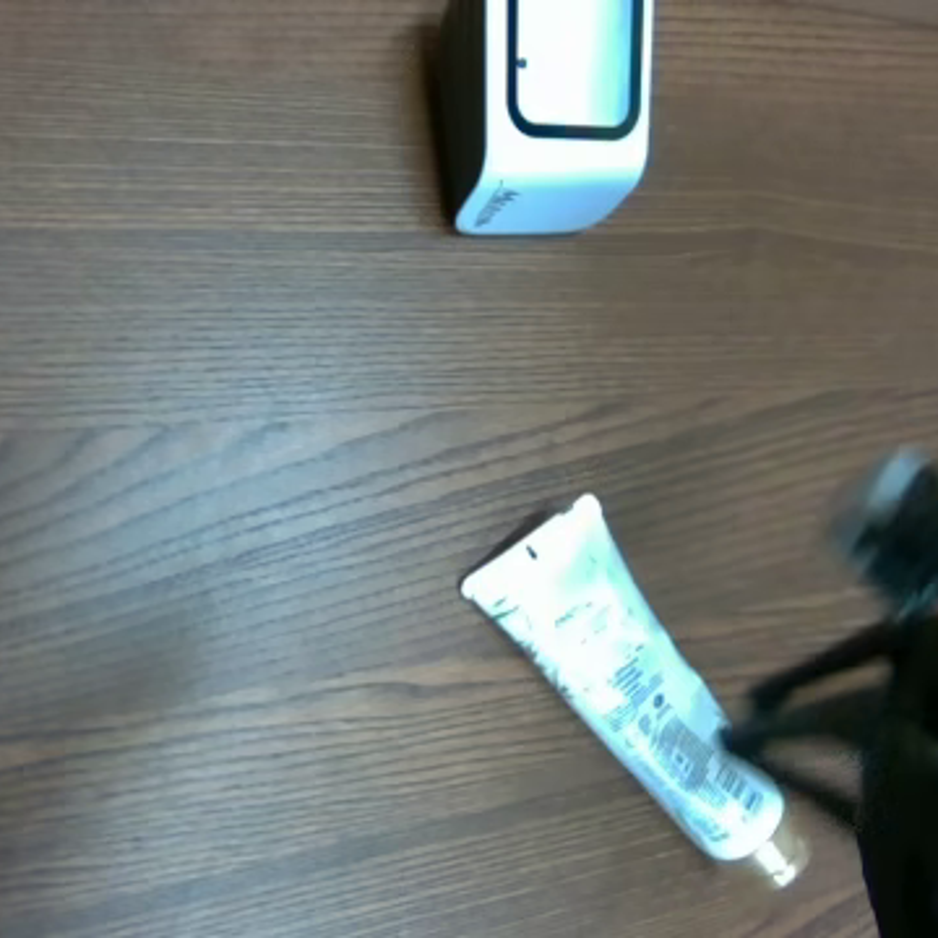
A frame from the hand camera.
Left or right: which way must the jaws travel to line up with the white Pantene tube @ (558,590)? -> right
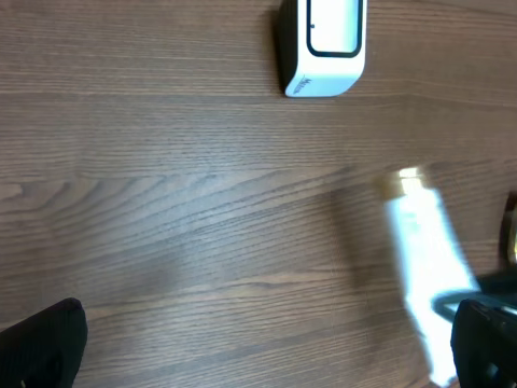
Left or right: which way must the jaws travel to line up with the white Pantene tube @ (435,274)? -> right
